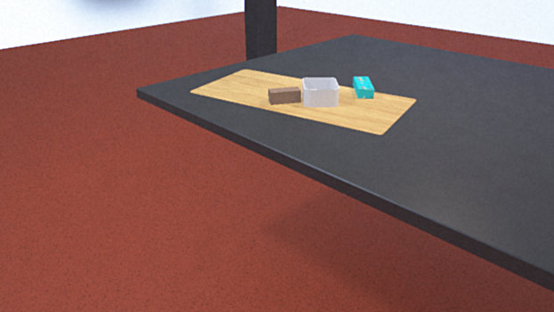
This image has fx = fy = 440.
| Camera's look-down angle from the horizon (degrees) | 27 |
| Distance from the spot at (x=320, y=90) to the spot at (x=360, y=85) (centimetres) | 15 |
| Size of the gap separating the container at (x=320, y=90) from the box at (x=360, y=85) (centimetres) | 6 |
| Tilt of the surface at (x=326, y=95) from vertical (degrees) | 0 |
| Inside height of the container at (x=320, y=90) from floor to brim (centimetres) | 4 |
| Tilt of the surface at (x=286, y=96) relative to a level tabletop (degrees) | 89 |
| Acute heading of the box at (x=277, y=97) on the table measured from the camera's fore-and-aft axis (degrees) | 78 |
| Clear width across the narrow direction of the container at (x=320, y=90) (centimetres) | 9 |
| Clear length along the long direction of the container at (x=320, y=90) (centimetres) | 10 |
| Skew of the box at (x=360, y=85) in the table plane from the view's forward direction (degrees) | 2 |
